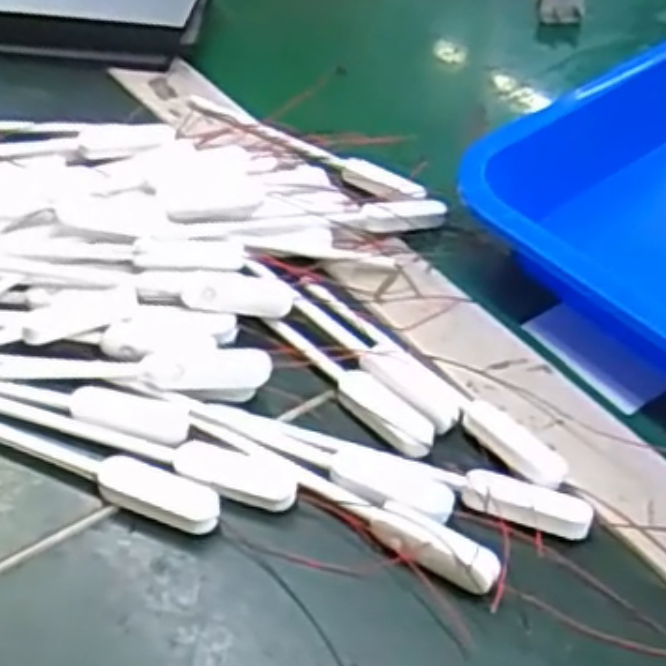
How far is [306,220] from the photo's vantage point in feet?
1.533

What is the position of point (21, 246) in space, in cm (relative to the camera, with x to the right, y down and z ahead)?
(-12.8, -3.6, 44.3)

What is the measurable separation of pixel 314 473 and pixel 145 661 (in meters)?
0.084

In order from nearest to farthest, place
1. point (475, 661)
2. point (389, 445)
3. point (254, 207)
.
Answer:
point (475, 661) < point (389, 445) < point (254, 207)

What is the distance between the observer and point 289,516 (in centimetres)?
38.3

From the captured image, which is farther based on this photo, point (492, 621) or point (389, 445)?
point (389, 445)

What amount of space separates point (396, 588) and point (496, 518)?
44 mm

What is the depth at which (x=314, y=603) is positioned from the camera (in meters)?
0.362

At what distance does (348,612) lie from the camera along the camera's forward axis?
0.359 meters

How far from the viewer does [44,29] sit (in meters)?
0.579

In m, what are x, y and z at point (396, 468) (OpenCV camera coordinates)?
(0.023, 0.048, 0.391)

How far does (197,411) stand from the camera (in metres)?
0.404

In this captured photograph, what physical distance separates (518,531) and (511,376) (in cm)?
7.6

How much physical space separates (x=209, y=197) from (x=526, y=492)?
0.581ft

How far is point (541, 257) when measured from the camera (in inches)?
17.00

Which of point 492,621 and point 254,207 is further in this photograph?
point 254,207

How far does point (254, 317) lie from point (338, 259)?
0.050 metres

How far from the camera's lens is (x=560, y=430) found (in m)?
0.413

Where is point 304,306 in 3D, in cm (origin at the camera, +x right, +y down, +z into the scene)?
(-1.1, -1.1, 43.9)

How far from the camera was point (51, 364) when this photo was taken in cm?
41.7

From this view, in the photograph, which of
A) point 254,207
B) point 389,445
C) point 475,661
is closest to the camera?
point 475,661

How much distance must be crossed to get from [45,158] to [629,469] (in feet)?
0.962
